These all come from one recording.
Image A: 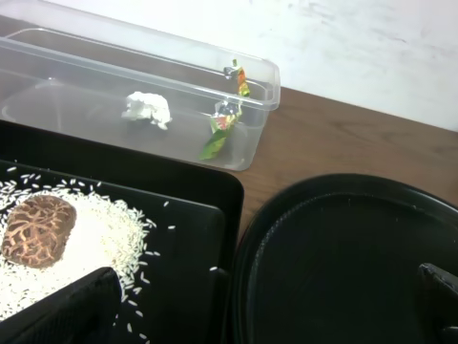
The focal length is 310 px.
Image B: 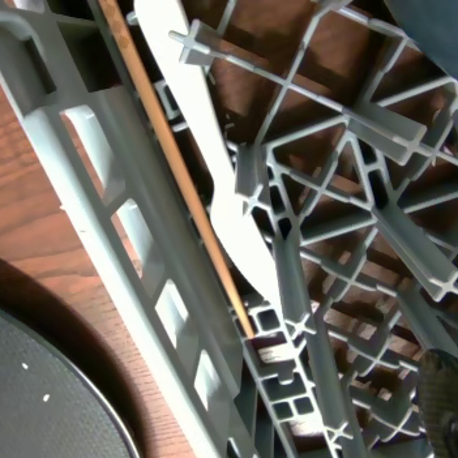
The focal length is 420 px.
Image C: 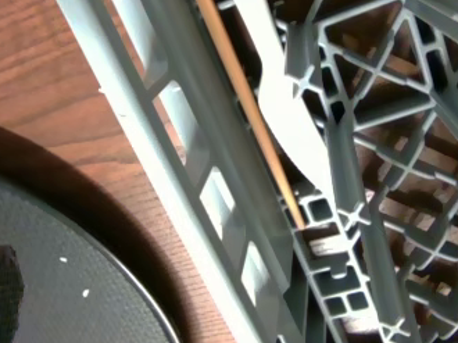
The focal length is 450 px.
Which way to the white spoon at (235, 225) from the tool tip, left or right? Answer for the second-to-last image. right
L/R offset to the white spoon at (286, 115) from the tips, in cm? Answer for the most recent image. 1.7 to the right
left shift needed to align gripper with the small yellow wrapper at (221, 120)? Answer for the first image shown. Yes
